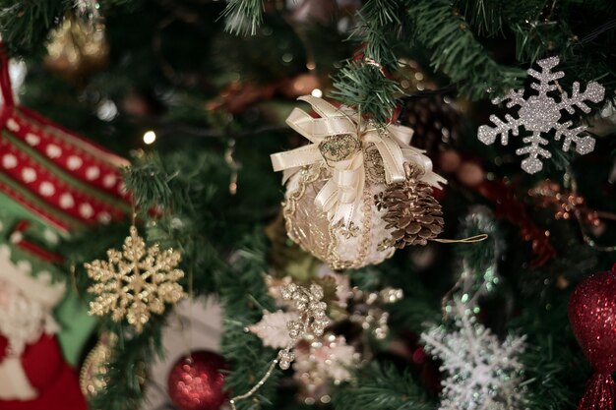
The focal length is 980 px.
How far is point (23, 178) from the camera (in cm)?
80.1
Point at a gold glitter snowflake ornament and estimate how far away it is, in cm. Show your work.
Pixel: (135, 281)
Edge pixels: (90, 303), (179, 261)
Size in the image = sqrt((179 - 90)**2 + (303 - 261)**2) = 98 px
Physical size ~ 7.5 cm
Depth = focal length * physical size / size in the image = 980 * 7.5 / 98 = 75.0 cm
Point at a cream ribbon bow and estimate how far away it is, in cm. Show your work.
Pixel: (347, 154)
Edge pixels: (273, 154), (444, 180)
Size in the image = sqrt((444 - 273)**2 + (180 - 154)**2) = 173 px
Physical size ~ 11.8 cm
Depth = focal length * physical size / size in the image = 980 * 11.8 / 173 = 66.8 cm
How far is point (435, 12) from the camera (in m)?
0.615
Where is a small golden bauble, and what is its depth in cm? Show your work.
Pixel: (77, 48)
Edge pixels: (53, 71), (103, 24)
Size in the image = sqrt((103 - 53)**2 + (71 - 24)**2) = 69 px
Physical size ~ 7.2 cm
Depth = focal length * physical size / size in the image = 980 * 7.2 / 69 = 102.3 cm
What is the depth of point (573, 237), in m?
0.783
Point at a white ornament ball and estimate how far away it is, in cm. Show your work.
Pixel: (337, 233)
Edge pixels: (286, 190), (390, 257)
Size in the image = sqrt((390 - 286)**2 + (257 - 190)**2) = 124 px
Physical size ~ 8.7 cm
Depth = focal length * physical size / size in the image = 980 * 8.7 / 124 = 68.8 cm
